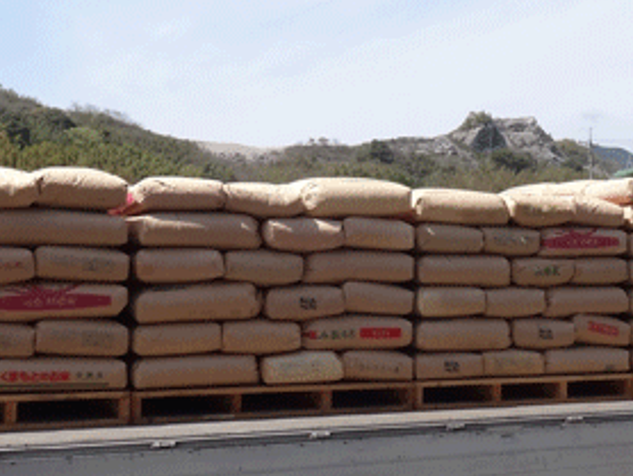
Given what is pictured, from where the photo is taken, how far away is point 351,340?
5.51m

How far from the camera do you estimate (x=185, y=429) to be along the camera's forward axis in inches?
191

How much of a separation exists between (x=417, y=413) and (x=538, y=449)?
0.60 meters

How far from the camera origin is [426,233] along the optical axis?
18.8 feet

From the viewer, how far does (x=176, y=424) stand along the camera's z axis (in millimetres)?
5002

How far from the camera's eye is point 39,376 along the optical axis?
479cm

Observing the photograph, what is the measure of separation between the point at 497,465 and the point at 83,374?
6.46 feet

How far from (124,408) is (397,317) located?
1.48 meters

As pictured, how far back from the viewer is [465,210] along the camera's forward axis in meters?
5.84

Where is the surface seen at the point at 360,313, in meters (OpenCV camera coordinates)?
(0.22, 0.37, 5.57)

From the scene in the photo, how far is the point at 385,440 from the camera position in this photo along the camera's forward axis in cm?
506

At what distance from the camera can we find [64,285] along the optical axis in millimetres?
4891

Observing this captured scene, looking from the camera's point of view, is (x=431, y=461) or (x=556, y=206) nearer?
(x=431, y=461)

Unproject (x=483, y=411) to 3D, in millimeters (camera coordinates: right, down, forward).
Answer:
(839, 867, 5687)

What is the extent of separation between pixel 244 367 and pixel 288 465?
59 centimetres

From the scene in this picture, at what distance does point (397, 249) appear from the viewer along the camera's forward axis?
18.6 ft

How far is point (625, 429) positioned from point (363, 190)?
181cm

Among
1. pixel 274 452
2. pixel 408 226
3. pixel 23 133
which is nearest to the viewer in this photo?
pixel 274 452

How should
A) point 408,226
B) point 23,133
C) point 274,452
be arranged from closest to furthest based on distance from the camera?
point 274,452
point 408,226
point 23,133

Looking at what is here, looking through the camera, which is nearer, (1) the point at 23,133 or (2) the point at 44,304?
(2) the point at 44,304

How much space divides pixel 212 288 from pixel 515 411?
1696 millimetres

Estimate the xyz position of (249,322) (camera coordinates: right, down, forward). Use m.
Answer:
(-0.31, 0.39, 5.29)

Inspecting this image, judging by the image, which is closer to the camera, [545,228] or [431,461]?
[431,461]
